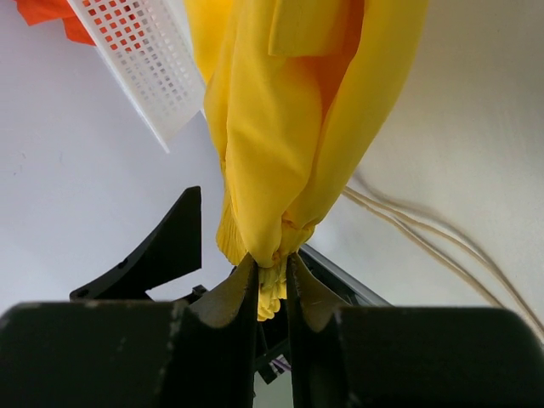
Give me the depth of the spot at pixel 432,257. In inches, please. It's 10.1 inches away.
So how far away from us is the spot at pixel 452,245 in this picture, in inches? Looks like 8.9 inches.
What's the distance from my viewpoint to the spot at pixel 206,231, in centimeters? The spot at pixel 206,231 sits about 80.7 centimeters away.
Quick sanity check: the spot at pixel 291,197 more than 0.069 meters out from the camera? Yep.
